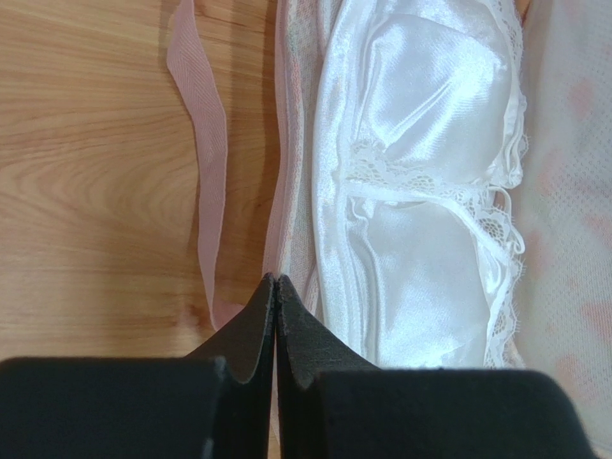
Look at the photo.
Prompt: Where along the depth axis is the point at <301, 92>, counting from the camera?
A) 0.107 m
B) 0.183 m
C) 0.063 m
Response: B

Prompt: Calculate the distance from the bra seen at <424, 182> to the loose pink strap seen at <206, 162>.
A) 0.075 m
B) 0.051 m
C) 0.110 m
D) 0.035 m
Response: C

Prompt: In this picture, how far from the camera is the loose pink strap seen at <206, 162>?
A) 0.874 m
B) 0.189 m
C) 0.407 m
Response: B

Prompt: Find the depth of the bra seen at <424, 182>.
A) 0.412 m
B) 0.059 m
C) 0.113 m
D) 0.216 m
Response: D

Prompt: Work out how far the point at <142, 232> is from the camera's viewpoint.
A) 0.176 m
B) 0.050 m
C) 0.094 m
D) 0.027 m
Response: A

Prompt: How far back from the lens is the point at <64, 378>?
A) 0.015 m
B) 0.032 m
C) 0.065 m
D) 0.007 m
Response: B

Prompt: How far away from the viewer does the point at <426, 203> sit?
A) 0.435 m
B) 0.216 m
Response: B

